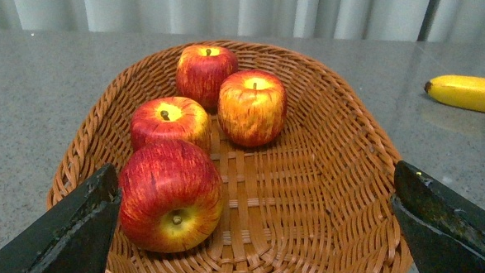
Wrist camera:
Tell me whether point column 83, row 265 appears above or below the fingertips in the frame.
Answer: In the frame, point column 83, row 265 is below the fingertips.
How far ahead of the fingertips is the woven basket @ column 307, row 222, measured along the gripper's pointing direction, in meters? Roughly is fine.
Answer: Roughly 0.09 meters.
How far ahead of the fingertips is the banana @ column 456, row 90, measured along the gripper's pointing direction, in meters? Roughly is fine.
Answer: Roughly 0.28 meters.
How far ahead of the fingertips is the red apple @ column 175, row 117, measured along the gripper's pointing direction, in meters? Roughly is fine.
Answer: Roughly 0.15 meters.
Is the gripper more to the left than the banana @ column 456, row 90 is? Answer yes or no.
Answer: Yes
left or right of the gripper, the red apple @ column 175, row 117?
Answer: Left, that's it.
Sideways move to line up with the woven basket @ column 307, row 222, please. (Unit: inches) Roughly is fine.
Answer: About 2 inches right, I think.
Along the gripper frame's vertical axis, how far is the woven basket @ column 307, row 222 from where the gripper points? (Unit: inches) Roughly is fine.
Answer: Shift 6 inches down.
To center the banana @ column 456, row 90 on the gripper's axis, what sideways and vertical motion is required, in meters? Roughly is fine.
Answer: To center the banana @ column 456, row 90 on the tool axis, the gripper moves 0.29 meters right and 0.13 meters down.
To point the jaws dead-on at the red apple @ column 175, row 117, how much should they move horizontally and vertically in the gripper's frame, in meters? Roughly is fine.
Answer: Move the gripper 0.04 meters left and 0.08 meters down.
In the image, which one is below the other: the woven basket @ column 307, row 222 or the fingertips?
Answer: In the image, the woven basket @ column 307, row 222 is below the fingertips.
